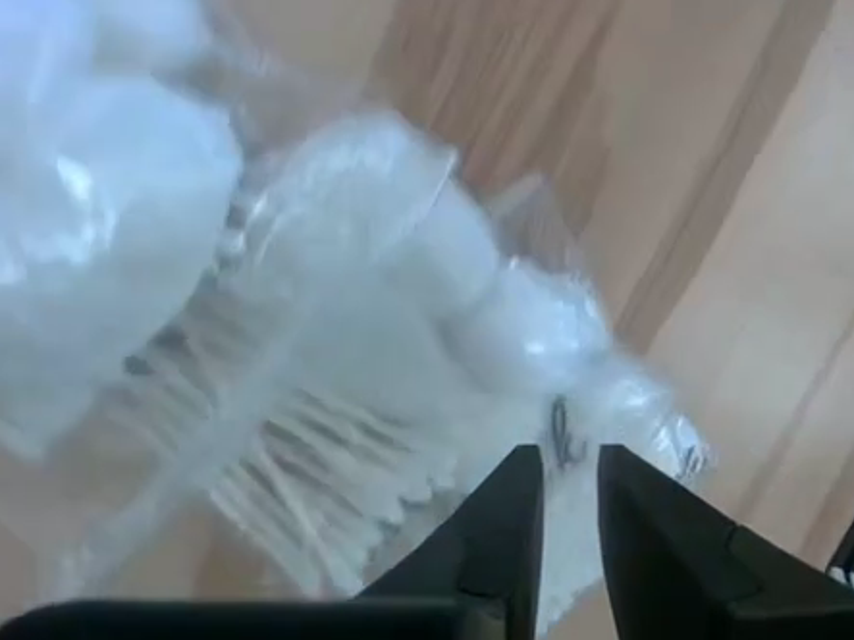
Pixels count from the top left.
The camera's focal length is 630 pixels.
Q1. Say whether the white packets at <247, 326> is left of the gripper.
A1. yep

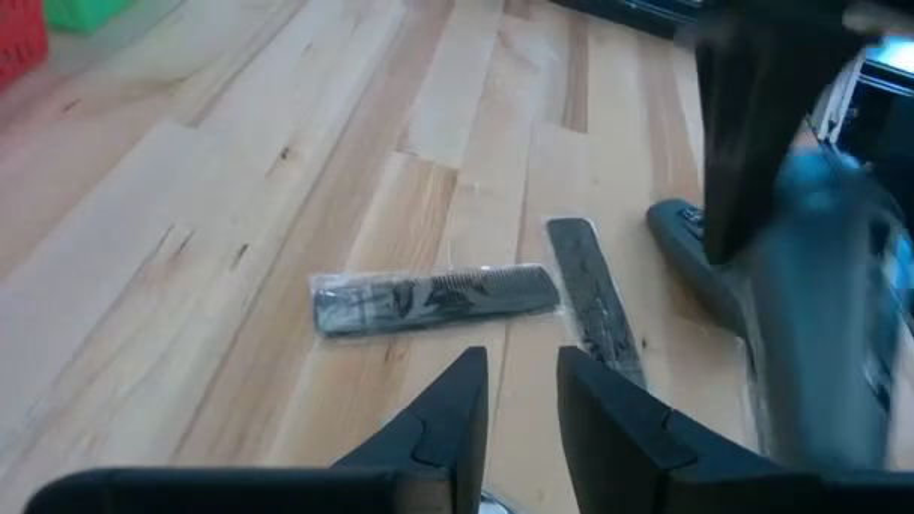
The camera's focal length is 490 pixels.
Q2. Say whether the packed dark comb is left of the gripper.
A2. yep

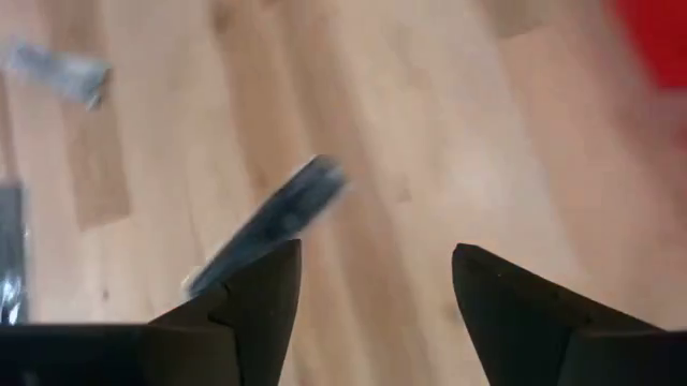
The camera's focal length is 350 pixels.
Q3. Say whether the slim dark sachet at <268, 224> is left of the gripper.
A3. yep

